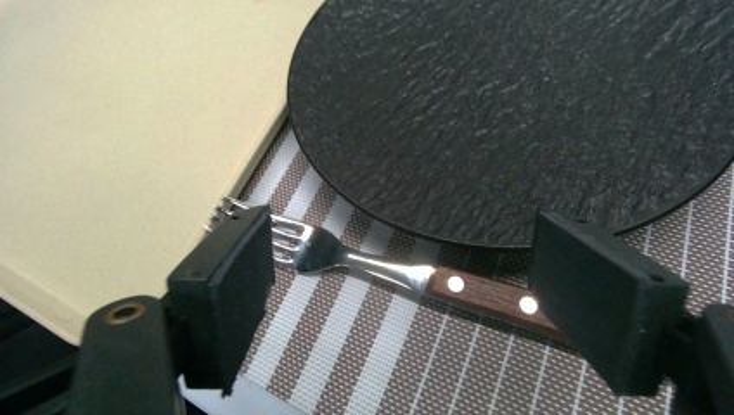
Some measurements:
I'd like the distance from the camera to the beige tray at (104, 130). 244 mm
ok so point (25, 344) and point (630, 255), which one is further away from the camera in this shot Point (25, 344)
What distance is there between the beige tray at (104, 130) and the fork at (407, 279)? 222 mm
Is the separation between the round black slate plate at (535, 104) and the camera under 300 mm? Yes
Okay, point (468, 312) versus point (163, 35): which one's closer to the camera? Point (468, 312)
